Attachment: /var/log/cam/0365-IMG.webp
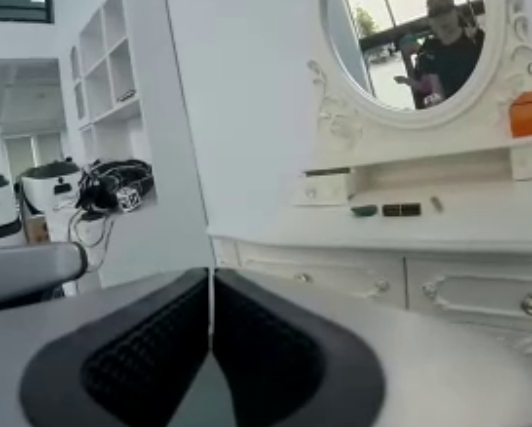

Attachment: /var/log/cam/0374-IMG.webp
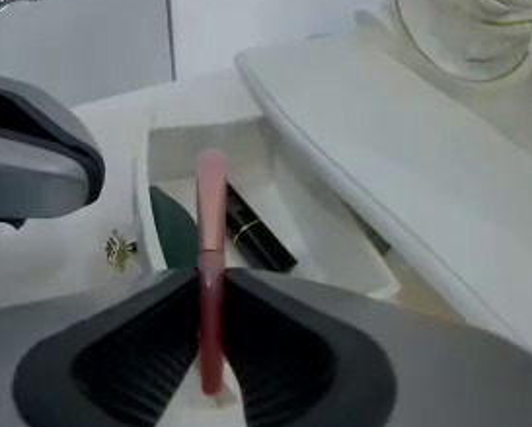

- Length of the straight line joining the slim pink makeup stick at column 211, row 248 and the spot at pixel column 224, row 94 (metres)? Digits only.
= 0.246
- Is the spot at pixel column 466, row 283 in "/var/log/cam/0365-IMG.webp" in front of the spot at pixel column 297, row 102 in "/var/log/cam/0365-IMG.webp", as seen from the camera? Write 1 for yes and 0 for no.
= 1
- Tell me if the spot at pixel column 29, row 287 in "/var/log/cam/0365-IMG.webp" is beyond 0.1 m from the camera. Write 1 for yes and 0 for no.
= 1
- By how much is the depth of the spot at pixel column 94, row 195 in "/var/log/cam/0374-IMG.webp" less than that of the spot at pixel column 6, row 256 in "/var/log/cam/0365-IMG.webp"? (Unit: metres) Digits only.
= 0.027
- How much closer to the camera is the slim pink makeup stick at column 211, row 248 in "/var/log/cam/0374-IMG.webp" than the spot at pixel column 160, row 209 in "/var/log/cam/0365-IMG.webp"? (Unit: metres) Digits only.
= 1.182
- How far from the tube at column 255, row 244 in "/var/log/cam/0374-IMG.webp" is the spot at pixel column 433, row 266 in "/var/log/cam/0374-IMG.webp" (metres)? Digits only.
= 0.102
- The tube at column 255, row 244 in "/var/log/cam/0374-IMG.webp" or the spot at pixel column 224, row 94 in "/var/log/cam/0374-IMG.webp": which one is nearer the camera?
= tube at column 255, row 244 in "/var/log/cam/0374-IMG.webp"
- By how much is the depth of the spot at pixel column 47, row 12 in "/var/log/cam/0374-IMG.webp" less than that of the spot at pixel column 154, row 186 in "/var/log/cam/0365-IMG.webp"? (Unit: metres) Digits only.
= 0.775
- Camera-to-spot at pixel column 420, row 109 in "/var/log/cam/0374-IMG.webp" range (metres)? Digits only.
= 0.185
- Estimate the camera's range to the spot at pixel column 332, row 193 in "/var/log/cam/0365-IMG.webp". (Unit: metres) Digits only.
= 0.751
